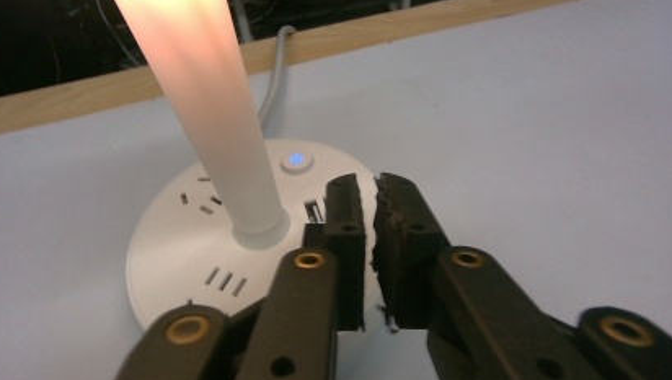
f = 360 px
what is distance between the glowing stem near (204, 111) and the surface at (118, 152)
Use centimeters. roughly 17.8 cm
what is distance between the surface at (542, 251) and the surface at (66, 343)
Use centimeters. roughly 22.3 cm
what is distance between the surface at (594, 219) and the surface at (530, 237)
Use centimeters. roughly 3.7 cm
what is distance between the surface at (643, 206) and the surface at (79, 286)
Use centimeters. roughly 29.1 cm
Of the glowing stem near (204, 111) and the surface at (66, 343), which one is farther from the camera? the surface at (66, 343)
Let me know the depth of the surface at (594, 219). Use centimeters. roughly 18.1 cm
